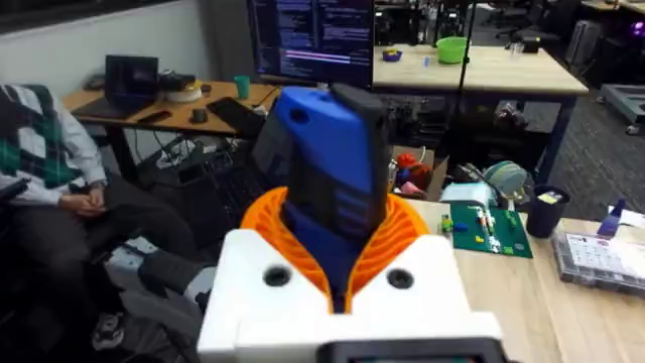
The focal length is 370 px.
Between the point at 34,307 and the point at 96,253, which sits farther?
the point at 34,307

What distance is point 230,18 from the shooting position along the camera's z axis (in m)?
3.01

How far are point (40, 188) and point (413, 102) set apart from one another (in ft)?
8.22

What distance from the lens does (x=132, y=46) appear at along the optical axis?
97.57 inches

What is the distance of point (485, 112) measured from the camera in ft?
8.04

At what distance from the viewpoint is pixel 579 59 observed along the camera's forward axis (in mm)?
4321

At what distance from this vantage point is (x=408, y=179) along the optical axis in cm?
120.2

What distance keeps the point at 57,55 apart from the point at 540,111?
3836 millimetres

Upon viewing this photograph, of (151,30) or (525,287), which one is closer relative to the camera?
(525,287)

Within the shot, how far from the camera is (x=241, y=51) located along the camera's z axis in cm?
312.6

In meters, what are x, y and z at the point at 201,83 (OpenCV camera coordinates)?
(-0.667, -0.493, 1.954)

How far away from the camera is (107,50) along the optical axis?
7.538ft

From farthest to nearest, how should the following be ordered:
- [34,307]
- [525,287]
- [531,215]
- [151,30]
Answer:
[151,30] > [34,307] > [531,215] > [525,287]

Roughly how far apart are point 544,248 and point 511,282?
0.14 meters

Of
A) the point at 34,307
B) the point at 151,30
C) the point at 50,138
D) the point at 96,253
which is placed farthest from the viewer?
the point at 151,30

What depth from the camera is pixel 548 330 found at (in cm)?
63.2

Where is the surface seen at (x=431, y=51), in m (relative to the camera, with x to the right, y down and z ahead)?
(0.744, -0.884, 2.621)

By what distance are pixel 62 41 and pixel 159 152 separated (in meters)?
1.07

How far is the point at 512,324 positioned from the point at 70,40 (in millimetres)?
2491

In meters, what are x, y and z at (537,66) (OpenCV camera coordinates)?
(1.308, -0.686, 2.289)

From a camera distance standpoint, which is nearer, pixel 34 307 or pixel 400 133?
pixel 34 307

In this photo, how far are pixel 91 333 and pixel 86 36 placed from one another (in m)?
1.65

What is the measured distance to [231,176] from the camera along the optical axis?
1.07m
